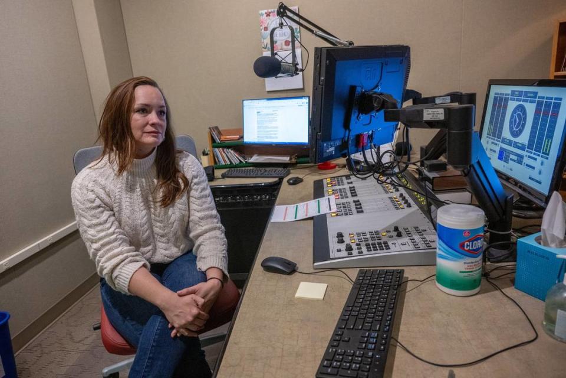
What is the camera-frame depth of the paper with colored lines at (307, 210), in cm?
158.3
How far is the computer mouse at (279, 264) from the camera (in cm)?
112.3
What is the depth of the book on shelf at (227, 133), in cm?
273.0
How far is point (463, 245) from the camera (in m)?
0.887
